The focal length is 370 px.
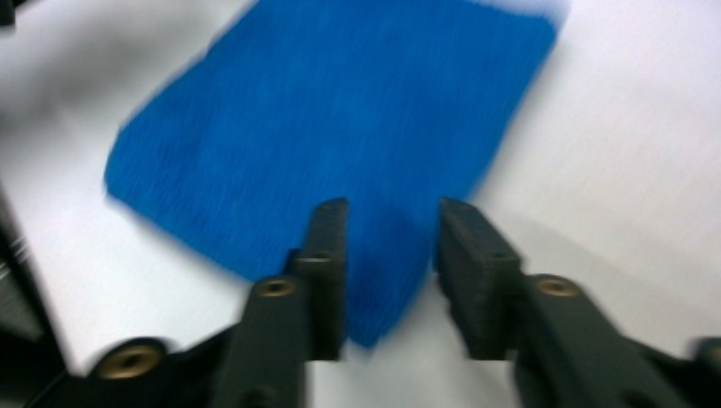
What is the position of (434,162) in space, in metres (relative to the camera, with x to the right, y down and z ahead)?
(0.031, -0.018, 0.152)

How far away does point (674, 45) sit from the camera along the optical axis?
159 mm

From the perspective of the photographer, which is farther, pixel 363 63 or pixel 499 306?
pixel 363 63

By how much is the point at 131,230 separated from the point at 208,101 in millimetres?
75

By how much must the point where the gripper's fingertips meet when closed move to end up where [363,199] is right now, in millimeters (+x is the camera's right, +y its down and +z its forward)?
(-7, -10, 38)

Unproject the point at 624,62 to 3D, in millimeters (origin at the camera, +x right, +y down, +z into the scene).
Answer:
(117, -63, 161)

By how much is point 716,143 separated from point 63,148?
0.316 metres

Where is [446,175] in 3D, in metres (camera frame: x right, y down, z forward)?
(0.035, -0.011, 0.146)

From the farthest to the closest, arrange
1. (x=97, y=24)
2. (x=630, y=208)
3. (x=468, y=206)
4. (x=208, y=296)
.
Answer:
(x=97, y=24) > (x=208, y=296) > (x=630, y=208) > (x=468, y=206)

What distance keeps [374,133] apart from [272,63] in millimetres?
73

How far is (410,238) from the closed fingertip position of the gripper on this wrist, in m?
0.023

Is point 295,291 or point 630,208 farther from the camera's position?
point 630,208

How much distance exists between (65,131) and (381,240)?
0.700ft

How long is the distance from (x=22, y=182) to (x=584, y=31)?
12.12 inches

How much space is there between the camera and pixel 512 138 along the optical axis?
0.509ft

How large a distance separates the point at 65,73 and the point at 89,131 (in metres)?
0.069

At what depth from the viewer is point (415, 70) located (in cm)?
17.6

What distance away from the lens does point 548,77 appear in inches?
6.55

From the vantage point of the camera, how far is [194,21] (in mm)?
247

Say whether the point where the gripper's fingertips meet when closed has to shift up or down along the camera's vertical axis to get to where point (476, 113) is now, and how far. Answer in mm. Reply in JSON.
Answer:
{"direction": "up", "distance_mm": 48}

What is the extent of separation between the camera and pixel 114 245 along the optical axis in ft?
0.575

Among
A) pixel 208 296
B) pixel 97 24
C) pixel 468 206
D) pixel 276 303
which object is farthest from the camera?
pixel 97 24

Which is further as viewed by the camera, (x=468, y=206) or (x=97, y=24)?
(x=97, y=24)

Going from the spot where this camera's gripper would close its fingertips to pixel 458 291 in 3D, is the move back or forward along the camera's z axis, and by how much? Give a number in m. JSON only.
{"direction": "back", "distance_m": 0.027}

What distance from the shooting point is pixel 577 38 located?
0.565ft

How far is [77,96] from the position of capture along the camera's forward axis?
235 millimetres

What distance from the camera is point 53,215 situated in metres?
0.192
